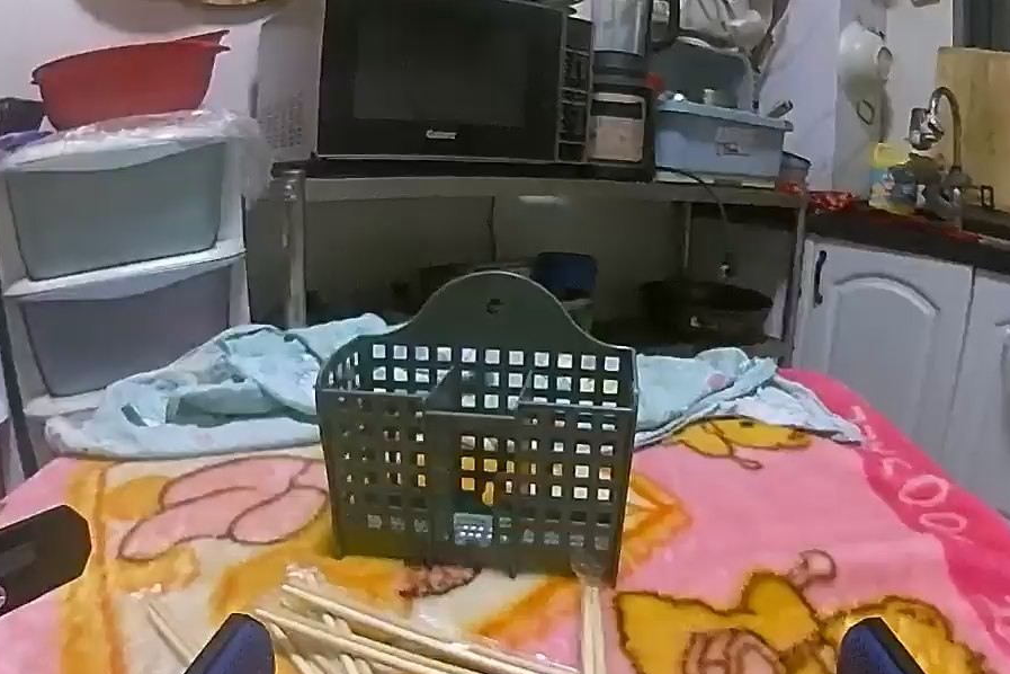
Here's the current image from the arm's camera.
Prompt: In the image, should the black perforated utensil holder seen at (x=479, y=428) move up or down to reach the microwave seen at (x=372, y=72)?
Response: up

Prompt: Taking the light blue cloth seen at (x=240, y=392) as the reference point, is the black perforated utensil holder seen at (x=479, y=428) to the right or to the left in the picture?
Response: right

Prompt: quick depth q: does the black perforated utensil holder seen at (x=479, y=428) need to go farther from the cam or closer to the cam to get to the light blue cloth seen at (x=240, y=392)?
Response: farther

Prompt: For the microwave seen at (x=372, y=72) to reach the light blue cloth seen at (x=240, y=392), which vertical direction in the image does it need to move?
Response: down

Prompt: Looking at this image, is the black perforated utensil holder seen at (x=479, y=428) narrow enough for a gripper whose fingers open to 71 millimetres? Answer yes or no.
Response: no

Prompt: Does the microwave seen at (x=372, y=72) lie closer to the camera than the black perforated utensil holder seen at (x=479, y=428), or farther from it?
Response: farther

